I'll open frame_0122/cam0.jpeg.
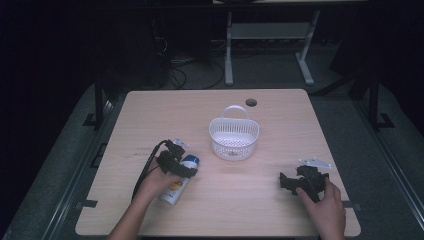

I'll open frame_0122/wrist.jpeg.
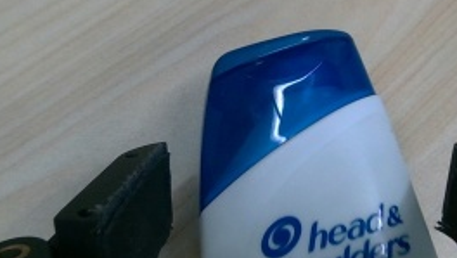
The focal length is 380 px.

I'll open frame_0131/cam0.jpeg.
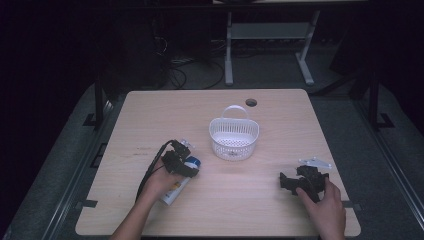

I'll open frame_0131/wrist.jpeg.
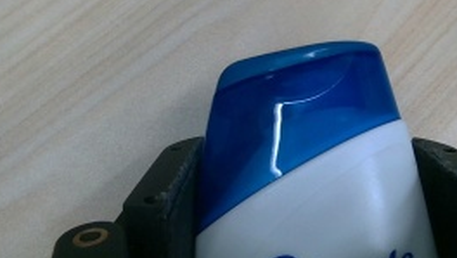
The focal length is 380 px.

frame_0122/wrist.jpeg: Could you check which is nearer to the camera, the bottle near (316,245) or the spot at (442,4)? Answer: The bottle near (316,245).
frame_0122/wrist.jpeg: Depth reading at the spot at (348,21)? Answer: 13.2 centimetres.
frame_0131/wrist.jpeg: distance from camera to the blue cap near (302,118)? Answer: 7.4 centimetres.
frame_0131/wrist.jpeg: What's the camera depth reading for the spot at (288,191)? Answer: 7.1 centimetres.
